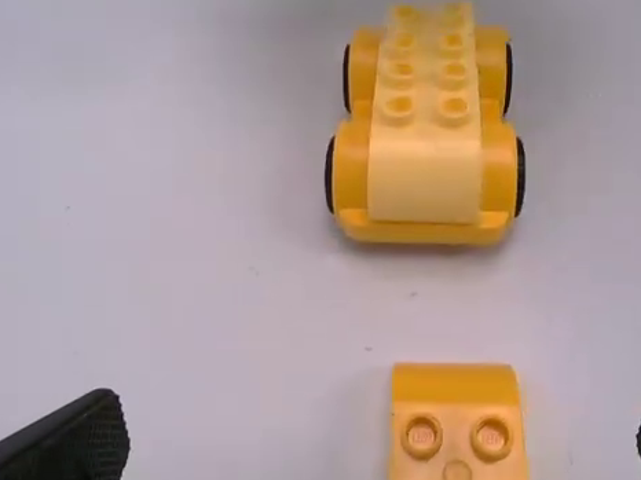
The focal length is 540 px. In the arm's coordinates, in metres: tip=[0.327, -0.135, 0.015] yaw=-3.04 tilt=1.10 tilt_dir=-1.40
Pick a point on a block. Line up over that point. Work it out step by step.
Block: pixel (460, 457)
Going straight down, the gripper lands at: (403, 461)
Error right in the picture ~ 0.013 m
Error up in the picture ~ 0.001 m
Picture right, in the arm's axes = (cos(yaw), sin(yaw)) = (cos(-3.04), sin(-3.04)) = (-0.995, -0.101)
Picture up, in the arm's axes = (-sin(yaw), cos(yaw)) = (0.101, -0.995)
Move = error right * picture right + error up * picture up = 0.013 * (-0.995, -0.101) + 0.001 * (0.101, -0.995) = (-0.013, -0.002) m
Goal = tip + move = (0.327, -0.135) + (-0.013, -0.002) = (0.314, -0.137) m
Distance to move = sqrt((-0.013)**2 + (-0.002)**2) = 0.013 m
Already lined up (within 0.02 m)? 0.013 < 0.02, so yes
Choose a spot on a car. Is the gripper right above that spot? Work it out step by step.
Car: pixel (425, 150)
Going straight down, the gripper lands at: (403, 461)
Error right in the picture ~ 0.011 m
Error up in the picture ~ 0.076 m
Picture right, in the arm's axes = (cos(yaw), sin(yaw)) = (cos(-3.04), sin(-3.04)) = (-0.995, -0.101)
Picture up, in the arm's axes = (-sin(yaw), cos(yaw)) = (0.101, -0.995)
Move = error right * picture right + error up * picture up = 0.011 * (-0.995, -0.101) + 0.076 * (0.101, -0.995) = (-0.003, -0.077) m
Goal = tip + move = (0.327, -0.135) + (-0.003, -0.077) = (0.324, -0.212) m
Distance to move = sqrt((-0.003)**2 + (-0.077)**2) = 0.077 m
Lined up (within 0.02 m)? 0.077 >= 0.02, so no
